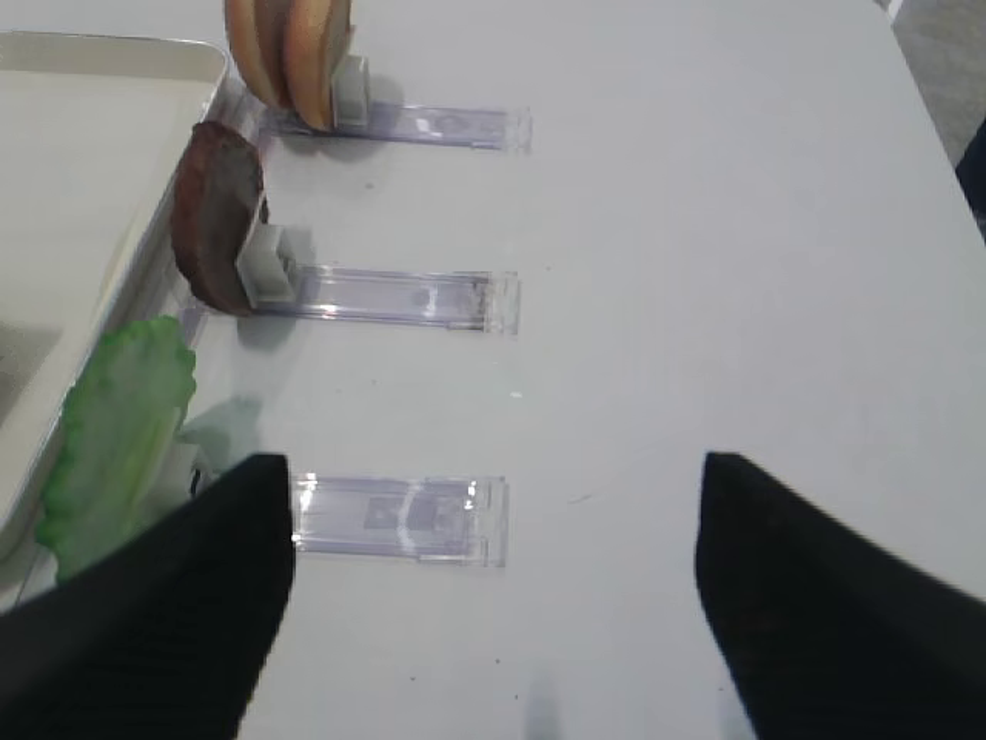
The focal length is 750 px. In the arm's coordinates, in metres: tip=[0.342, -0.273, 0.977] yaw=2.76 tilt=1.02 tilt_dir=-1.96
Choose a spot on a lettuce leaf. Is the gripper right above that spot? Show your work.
Lettuce leaf: at (116, 440)
Where the gripper would land: (486, 733)
Gap right in the picture ≈ -0.131 m
Gap up in the picture ≈ 0.079 m
Picture right, in the arm's axes = (cos(yaw), sin(yaw)) = (cos(2.76), sin(2.76)) = (-0.928, 0.372)
Picture up, in the arm's axes = (-sin(yaw), cos(yaw)) = (-0.372, -0.928)
Move = gap right × picture right + gap up × picture up = -0.131 × (-0.928, 0.372) + 0.079 × (-0.372, -0.928) = (0.092, -0.122) m
Target = tip + move = (0.342, -0.273) + (0.092, -0.122) = (0.434, -0.395) m
Distance to move = √(0.092² + (-0.122)²) = 0.153 m
Lined up (within 0.02 m)? 0.153 ≥ 0.02, so no
